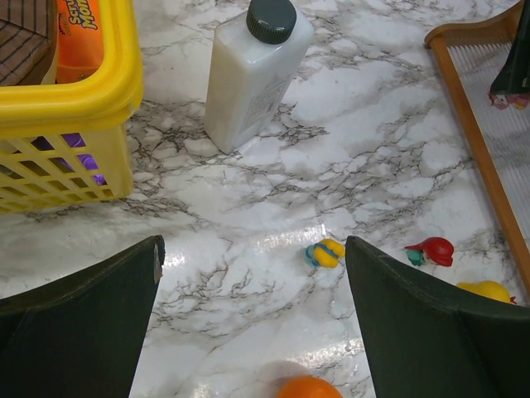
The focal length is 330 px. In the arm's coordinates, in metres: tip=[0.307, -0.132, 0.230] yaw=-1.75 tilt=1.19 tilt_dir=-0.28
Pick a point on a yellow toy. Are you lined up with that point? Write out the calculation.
Yellow toy: at (325, 253)
Where the gripper would land if lowered vertically: (213, 278)
Error right in the image ≈ 0.109 m
Error up in the image ≈ 0.023 m
Image right, in the arm's axes = (cos(yaw), sin(yaw)) = (cos(-1.75), sin(-1.75)) = (-0.178, -0.984)
Image up, in the arm's axes = (-sin(yaw), cos(yaw)) = (0.984, -0.178)
Move = error right × image right + error up × image up = 0.109 × (-0.178, -0.984) + 0.023 × (0.984, -0.178) = (0.003, -0.111) m
Target = tip + move = (0.307, -0.132) + (0.003, -0.111) = (0.310, -0.243) m
Length of the move = √(0.003² + (-0.111)²) = 0.111 m
Lined up (within 0.02 m)? 0.111 ≥ 0.02, so no
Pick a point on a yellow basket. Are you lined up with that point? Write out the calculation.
Yellow basket: at (93, 107)
Where the gripper would land if lowered vertically: (213, 278)
Error right in the image ≈ -0.067 m
Error up in the image ≈ 0.045 m
Image right, in the arm's axes = (cos(yaw), sin(yaw)) = (cos(-1.75), sin(-1.75)) = (-0.178, -0.984)
Image up, in the arm's axes = (-sin(yaw), cos(yaw)) = (0.984, -0.178)
Move = error right × image right + error up × image up = -0.067 × (-0.178, -0.984) + 0.045 × (0.984, -0.178) = (0.056, 0.058) m
Target = tip + move = (0.307, -0.132) + (0.056, 0.058) = (0.363, -0.074) m
Length of the move = √(0.056² + 0.058²) = 0.081 m
Lined up (within 0.02 m)? 0.081 ≥ 0.02, so no
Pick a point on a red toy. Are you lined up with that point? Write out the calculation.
Red toy: at (439, 249)
Where the gripper would land if lowered vertically: (213, 278)
Error right in the image ≈ 0.251 m
Error up in the image ≈ 0.031 m
Image right, in the arm's axes = (cos(yaw), sin(yaw)) = (cos(-1.75), sin(-1.75)) = (-0.178, -0.984)
Image up, in the arm's axes = (-sin(yaw), cos(yaw)) = (0.984, -0.178)
Move = error right × image right + error up × image up = 0.251 × (-0.178, -0.984) + 0.031 × (0.984, -0.178) = (-0.014, -0.253) m
Target = tip + move = (0.307, -0.132) + (-0.014, -0.253) = (0.293, -0.385) m
Length of the move = √((-0.014)² + (-0.253)²) = 0.253 m
Lined up (within 0.02 m)? 0.253 ≥ 0.02, so no
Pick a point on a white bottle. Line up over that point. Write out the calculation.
White bottle: at (260, 46)
Where the gripper would land if lowered vertically: (213, 278)
Error right in the image ≈ 0.014 m
Error up in the image ≈ 0.155 m
Image right, in the arm's axes = (cos(yaw), sin(yaw)) = (cos(-1.75), sin(-1.75)) = (-0.178, -0.984)
Image up, in the arm's axes = (-sin(yaw), cos(yaw)) = (0.984, -0.178)
Move = error right × image right + error up × image up = 0.014 × (-0.178, -0.984) + 0.155 × (0.984, -0.178) = (0.150, -0.041) m
Target = tip + move = (0.307, -0.132) + (0.150, -0.041) = (0.457, -0.173) m
Length of the move = √(0.150² + (-0.041)²) = 0.156 m
Lined up before moving (within 0.02 m)? 0.156 ≥ 0.02, so no
